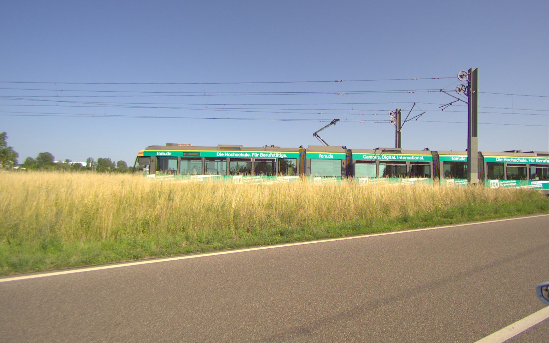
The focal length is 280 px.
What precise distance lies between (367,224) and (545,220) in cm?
659

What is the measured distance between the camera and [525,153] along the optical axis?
2160cm

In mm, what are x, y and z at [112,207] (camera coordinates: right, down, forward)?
(-4177, 830, 7156)

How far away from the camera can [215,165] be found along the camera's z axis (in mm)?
20369

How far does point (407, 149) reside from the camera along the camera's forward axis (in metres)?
21.2

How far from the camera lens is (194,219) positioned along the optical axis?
24.3 feet

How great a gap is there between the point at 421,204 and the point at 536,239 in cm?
447

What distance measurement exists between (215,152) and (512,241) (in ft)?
57.2

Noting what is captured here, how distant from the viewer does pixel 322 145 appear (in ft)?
69.2

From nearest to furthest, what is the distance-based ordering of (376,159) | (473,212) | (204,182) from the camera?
(473,212) → (204,182) → (376,159)

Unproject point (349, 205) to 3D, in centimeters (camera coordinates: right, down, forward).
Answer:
(261, 109, 1002)

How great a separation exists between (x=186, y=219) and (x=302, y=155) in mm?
14125

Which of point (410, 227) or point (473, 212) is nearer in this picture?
point (410, 227)

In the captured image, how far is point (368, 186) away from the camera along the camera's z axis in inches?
454

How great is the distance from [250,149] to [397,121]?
45.6ft

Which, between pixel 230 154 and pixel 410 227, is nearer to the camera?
pixel 410 227

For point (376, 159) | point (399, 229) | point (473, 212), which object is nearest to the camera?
point (399, 229)

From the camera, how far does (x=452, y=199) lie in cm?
1241

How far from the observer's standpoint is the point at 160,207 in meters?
7.13

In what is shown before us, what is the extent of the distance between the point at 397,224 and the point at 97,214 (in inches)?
307

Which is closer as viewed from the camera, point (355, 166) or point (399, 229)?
point (399, 229)

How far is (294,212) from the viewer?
27.4 ft

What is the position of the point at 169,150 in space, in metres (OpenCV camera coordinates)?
(-7.72, -1.62, 20.40)
